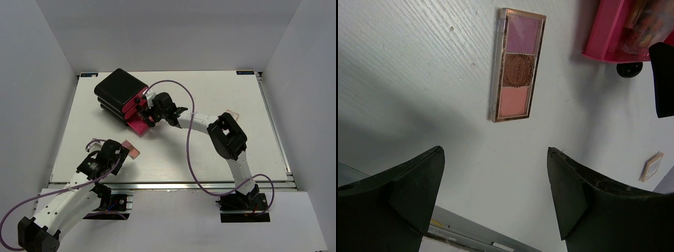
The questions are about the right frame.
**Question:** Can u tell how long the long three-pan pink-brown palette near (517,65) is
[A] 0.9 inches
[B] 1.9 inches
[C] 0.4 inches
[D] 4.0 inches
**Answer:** D

